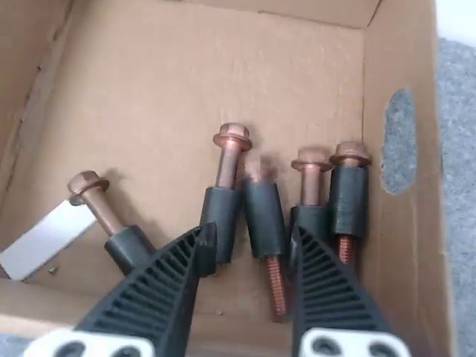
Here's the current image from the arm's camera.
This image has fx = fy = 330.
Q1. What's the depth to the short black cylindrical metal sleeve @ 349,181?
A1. From the lens, the short black cylindrical metal sleeve @ 349,181 is about 16.6 centimeters away.

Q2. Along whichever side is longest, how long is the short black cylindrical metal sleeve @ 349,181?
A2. The maximum extent of the short black cylindrical metal sleeve @ 349,181 is roughly 3.3 centimeters.

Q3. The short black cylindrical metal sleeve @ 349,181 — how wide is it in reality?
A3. A gripper closing on the short black cylindrical metal sleeve @ 349,181 needs an opening of about 1.9 centimeters.

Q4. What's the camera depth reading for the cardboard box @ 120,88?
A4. The camera sees the cardboard box @ 120,88 at a depth of 19.2 centimeters.

